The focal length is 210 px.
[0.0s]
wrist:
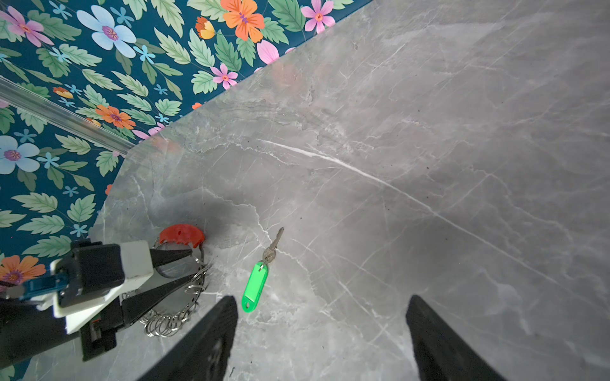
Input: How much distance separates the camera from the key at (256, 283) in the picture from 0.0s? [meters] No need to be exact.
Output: 0.23 m.
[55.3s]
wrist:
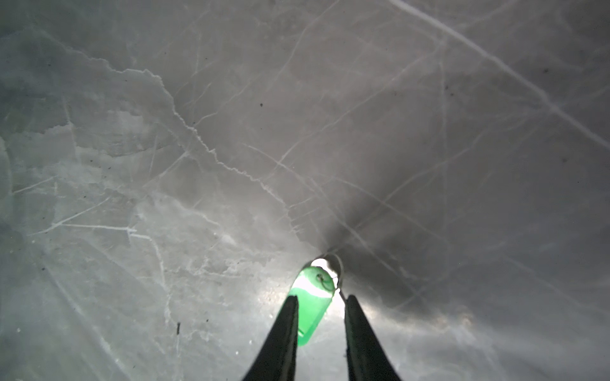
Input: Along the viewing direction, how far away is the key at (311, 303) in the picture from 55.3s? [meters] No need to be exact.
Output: 0.11 m.
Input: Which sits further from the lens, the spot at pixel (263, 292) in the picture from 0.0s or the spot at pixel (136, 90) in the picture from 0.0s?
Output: The spot at pixel (136, 90) in the picture from 0.0s.
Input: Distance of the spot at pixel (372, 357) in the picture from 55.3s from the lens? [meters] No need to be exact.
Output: 0.06 m.
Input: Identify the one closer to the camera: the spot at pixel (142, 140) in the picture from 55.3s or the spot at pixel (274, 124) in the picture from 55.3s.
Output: The spot at pixel (274, 124) in the picture from 55.3s.
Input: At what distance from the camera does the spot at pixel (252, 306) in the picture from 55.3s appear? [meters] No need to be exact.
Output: 0.13 m.
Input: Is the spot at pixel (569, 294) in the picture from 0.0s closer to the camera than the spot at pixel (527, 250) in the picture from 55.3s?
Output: No.
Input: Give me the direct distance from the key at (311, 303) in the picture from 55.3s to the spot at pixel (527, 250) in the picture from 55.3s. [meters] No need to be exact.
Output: 0.10 m.
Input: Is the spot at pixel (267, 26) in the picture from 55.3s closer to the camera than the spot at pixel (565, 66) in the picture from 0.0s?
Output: Yes.
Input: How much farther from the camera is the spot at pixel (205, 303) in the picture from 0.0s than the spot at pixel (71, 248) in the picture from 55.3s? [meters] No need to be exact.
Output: 0.08 m.
